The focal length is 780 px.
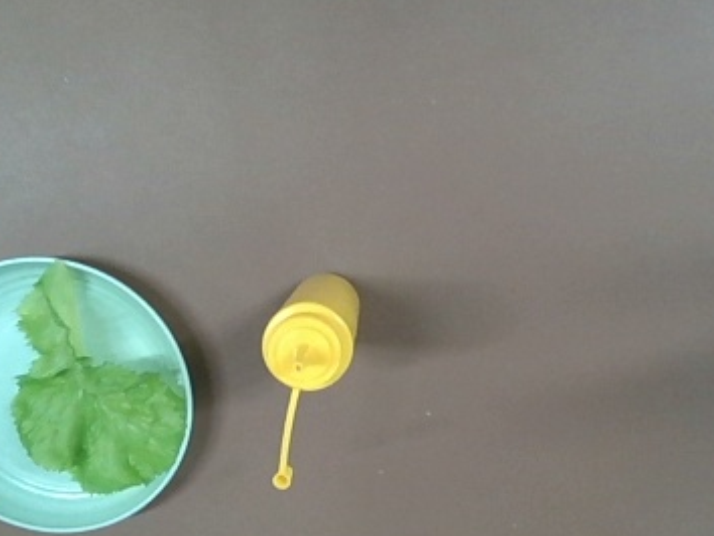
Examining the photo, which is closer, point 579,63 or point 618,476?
point 579,63

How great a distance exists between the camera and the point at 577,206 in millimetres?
532

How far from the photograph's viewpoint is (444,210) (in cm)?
53.7

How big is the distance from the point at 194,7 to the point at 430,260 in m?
0.23

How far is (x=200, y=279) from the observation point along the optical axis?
1.815 feet

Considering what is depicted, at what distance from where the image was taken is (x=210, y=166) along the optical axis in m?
0.54

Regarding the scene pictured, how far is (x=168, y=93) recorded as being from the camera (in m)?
0.54

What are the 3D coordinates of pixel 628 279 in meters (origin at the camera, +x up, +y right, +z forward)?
(-0.008, 0.189, 0.536)

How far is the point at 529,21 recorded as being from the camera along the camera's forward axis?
20.44 inches

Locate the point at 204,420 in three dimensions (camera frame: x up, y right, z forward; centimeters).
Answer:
(-11.1, -11.1, 56.6)

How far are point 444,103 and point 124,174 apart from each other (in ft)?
0.73

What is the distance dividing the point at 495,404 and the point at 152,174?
28.8 cm

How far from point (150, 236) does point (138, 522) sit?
216 millimetres

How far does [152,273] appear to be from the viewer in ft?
1.82

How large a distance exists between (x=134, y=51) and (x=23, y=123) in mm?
91

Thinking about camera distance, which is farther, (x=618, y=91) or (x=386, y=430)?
(x=386, y=430)

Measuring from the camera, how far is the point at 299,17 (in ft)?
1.73

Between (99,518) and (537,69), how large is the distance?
43.7cm

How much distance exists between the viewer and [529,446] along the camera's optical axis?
555mm

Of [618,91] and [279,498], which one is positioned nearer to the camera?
[618,91]

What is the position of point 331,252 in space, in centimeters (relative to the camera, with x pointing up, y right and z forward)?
(1.0, -1.7, 54.6)
